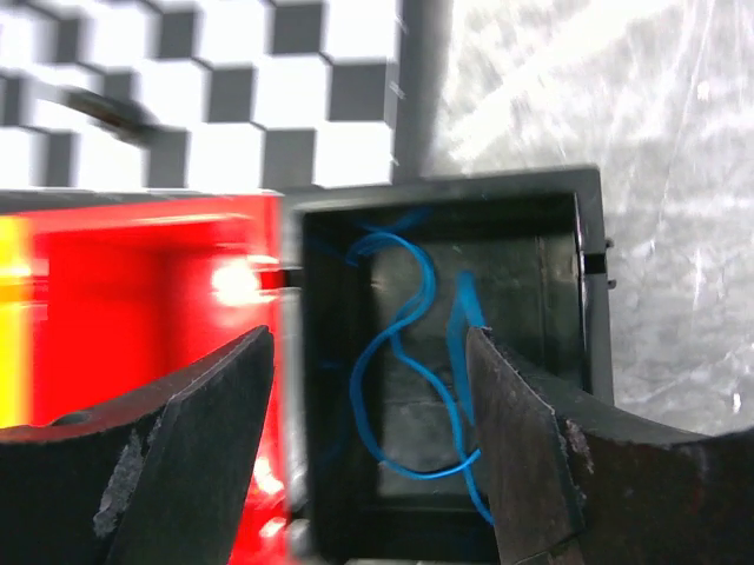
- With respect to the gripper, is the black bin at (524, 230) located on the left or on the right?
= right
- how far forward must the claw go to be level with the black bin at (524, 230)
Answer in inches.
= 3.2
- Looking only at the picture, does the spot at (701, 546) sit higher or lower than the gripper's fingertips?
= lower
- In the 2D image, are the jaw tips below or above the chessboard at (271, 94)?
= below
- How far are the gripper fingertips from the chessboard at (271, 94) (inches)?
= 6.3
